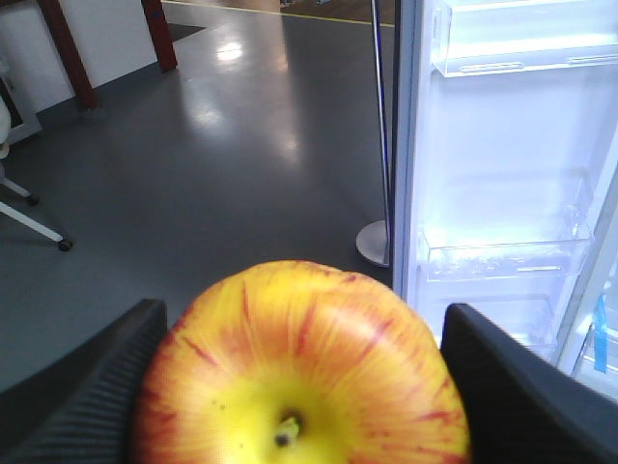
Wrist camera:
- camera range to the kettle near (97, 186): Not visible.
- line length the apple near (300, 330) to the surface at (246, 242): 197 centimetres.
